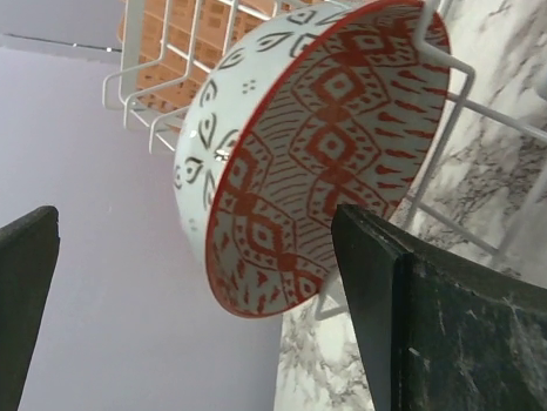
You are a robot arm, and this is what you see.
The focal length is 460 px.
how far away is the bowl @ (315, 116) from the camera in this shot
Answer: 14.6 centimetres
What width must the gripper clear to close on the bowl @ (315, 116)?
Answer: 9.6 centimetres
